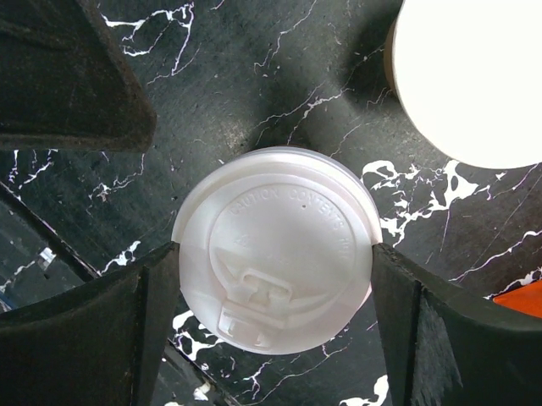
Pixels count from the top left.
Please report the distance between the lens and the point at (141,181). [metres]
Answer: About 0.251 metres.
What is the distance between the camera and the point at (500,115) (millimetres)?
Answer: About 127 millimetres.
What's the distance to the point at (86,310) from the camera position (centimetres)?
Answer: About 8.1 centimetres.
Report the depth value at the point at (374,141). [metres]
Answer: About 0.226 metres.
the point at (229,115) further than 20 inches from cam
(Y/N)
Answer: N.
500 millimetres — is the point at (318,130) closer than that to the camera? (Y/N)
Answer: Y.
